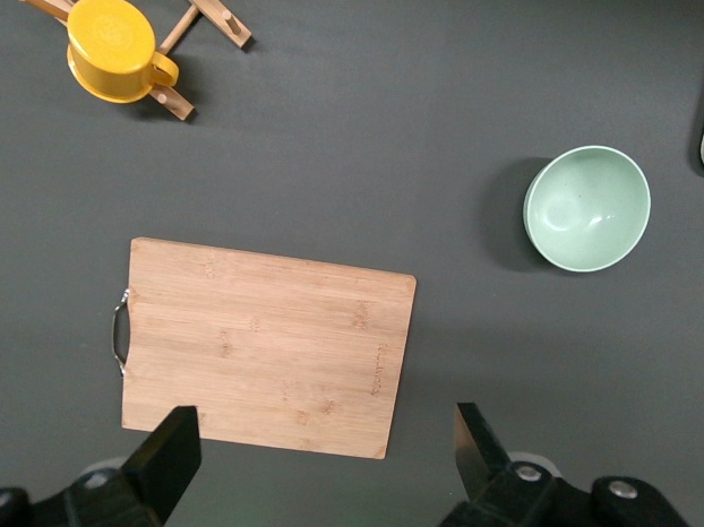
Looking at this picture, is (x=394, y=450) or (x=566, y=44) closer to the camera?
(x=566, y=44)

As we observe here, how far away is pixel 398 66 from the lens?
0.485 metres

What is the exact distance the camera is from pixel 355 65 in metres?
0.484

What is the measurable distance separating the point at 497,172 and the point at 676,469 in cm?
47.0

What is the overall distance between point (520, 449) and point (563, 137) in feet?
1.293

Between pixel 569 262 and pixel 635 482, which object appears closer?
pixel 635 482

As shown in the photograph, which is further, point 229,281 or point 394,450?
point 394,450

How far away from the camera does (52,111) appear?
48.6 cm

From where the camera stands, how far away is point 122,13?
1.251 ft

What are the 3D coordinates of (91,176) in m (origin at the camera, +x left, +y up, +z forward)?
(0.296, 0.098, 0.498)

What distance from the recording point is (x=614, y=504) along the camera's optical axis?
0.299ft

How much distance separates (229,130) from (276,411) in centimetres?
33.7

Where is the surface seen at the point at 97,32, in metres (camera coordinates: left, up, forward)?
(0.216, 0.197, 0.374)

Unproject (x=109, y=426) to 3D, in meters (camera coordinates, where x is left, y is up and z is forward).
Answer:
(0.304, -0.205, 0.546)

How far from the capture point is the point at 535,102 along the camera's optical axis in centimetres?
49.4

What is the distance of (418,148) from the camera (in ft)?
1.639

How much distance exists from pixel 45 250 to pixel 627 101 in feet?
2.273

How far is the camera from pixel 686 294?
1.753 ft

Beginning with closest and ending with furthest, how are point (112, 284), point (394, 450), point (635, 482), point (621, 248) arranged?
point (635, 482)
point (621, 248)
point (112, 284)
point (394, 450)

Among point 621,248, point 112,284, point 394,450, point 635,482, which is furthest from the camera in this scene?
point 394,450

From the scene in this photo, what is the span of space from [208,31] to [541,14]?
14.36 inches

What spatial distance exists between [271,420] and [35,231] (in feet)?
1.159

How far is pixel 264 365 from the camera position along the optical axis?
0.528 m
